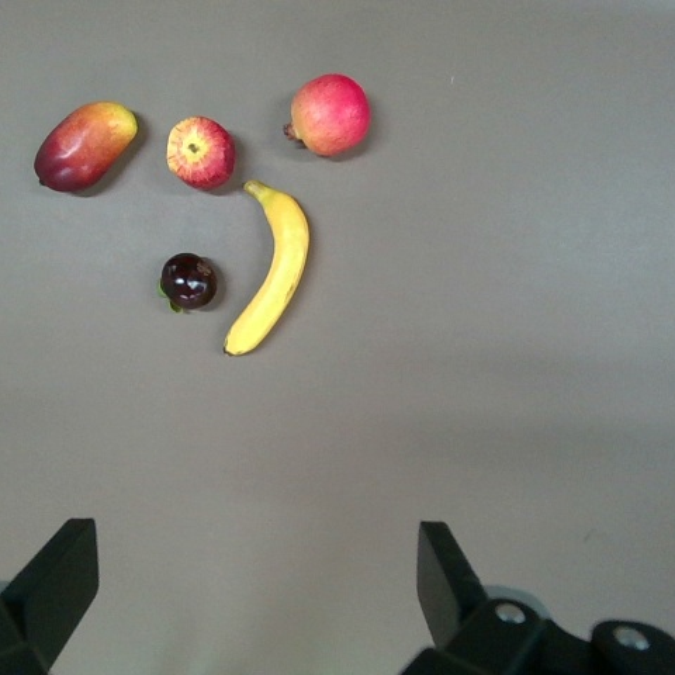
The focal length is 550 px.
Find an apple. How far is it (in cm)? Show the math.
Position in the image: (200, 144)
Edges: (201, 117), (201, 189)
Size in pixels = 189 - 117 = 72 px
True size ~ 7.0 cm
Depth = focal length * true size / size in pixels = 550 * 7.0 / 72 = 53.5 cm
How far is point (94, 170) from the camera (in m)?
0.58
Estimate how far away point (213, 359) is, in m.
0.63
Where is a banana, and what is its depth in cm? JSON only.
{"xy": [253, 324], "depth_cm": 58.8}
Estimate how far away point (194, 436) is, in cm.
64.5
